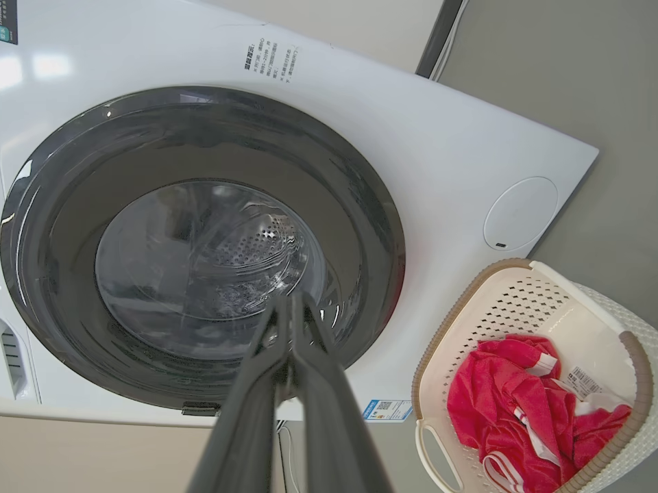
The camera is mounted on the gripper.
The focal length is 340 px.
- the basket at (506,315) depth estimate: 0.509m.
- the basket at (506,315) → point (610,294) length: 0.122m.
- point (634,327) depth estimate: 0.338m.
- point (208,406) z distance from camera: 0.526m.
- point (506,318) → point (208,406) length: 0.475m.
- farther of point (85,198) and point (650,223): Point (650,223).
- point (634,327) / point (650,223) distance: 0.173m.
- viewer distance to point (506,318): 0.513m.
